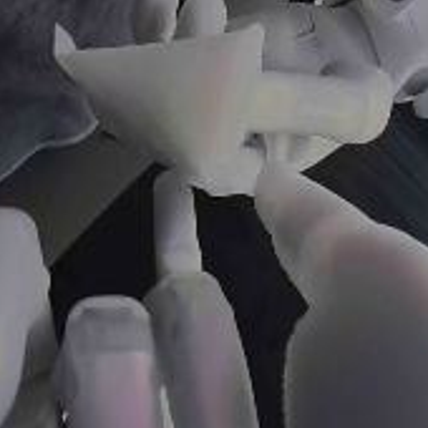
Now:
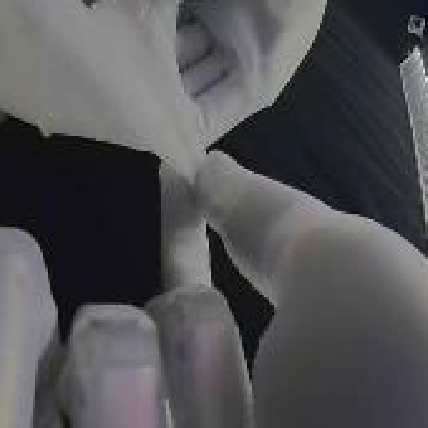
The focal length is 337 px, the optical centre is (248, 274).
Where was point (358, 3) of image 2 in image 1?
[422, 130]
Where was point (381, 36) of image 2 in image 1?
out of view
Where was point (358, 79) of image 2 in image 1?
[422, 208]
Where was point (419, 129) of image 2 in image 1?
out of view
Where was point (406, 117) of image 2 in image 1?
out of view
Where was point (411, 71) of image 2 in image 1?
out of view
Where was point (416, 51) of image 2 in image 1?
out of view
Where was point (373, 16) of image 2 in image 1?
out of view
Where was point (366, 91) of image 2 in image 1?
out of view
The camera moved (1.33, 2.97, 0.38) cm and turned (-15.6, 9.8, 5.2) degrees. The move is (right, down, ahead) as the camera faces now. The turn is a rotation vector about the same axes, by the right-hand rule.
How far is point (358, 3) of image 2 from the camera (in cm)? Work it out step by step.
Same point in image 1: (422, 130)
Lens distortion: too large to triangulate
Depth: about 224.5 cm
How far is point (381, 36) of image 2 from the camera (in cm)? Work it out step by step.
Same point in image 1: out of view, so can't triangulate
Depth: about 238.3 cm
